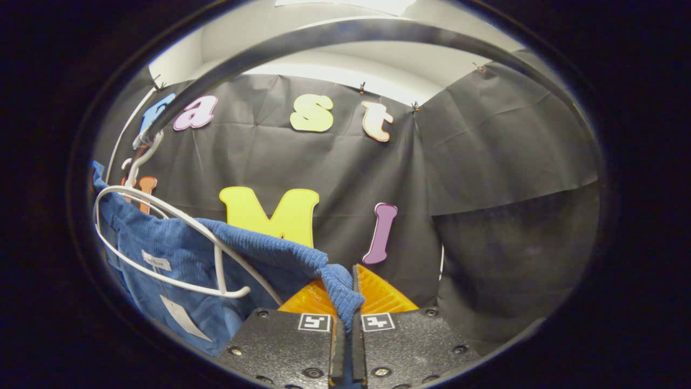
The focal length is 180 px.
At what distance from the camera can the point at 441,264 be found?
72.5cm

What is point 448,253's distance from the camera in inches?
27.04

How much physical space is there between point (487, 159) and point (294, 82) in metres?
0.988

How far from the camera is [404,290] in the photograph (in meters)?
0.657

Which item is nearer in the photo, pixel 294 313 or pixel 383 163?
pixel 294 313

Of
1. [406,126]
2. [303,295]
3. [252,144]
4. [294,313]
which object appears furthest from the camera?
[406,126]

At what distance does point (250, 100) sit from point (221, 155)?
338mm

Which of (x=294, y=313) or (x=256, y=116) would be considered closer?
(x=294, y=313)

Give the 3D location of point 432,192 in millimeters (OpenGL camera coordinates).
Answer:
(410, 39, -762)

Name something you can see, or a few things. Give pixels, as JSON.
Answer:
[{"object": "white hanger", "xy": [162, 237]}, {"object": "garment", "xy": [178, 254]}, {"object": "paper tag", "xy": [180, 319]}, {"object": "black rail", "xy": [351, 35]}]

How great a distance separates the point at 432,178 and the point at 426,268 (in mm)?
494

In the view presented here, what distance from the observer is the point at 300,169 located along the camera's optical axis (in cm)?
59.3

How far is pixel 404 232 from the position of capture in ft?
2.352

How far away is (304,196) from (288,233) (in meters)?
0.148

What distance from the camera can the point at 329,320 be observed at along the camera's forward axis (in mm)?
63

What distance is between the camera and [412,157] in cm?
83.4

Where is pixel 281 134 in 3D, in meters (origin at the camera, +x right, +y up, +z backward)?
(-0.251, 0.280, -0.591)

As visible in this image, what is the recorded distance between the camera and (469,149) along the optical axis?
0.582m
